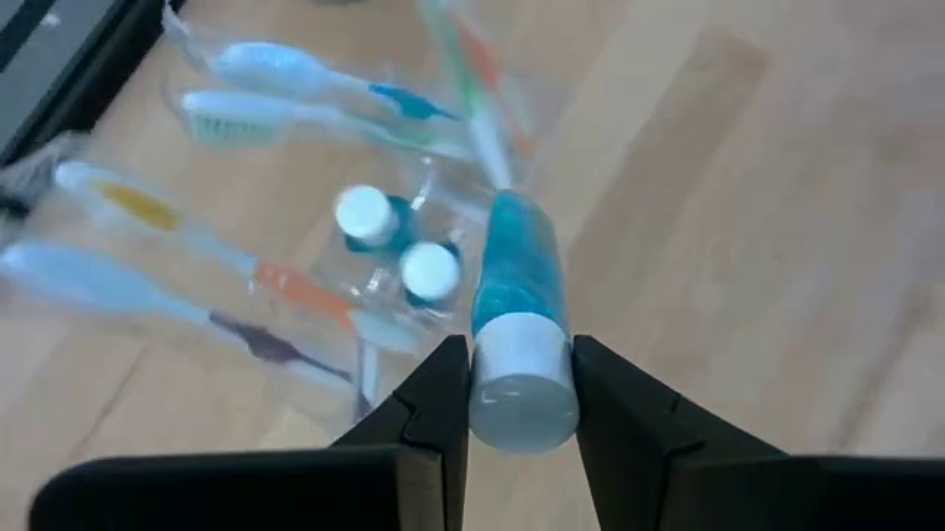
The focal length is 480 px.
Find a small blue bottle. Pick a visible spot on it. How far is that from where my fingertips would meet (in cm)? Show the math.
Where the fingertips would meet: at (520, 353), depth ≈ 11.0 cm
Small blue bottle: at (523, 398), depth ≈ 8.7 cm
Forward = object depth − fingertip depth = 8.7 − 11.0 = -2.3 cm
Right of the fingertips ≈ -0.2 cm
Down from the fingertips ≈ 0.4 cm
Distance = √(forward² + right² + down²) = √((-2.3)² + (-0.2)² + 0.4²) = 2.3 cm
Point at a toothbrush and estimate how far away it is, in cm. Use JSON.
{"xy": [273, 68], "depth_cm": 13.3}
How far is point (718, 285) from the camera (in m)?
0.28
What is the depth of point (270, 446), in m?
0.28
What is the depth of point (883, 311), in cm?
27.8
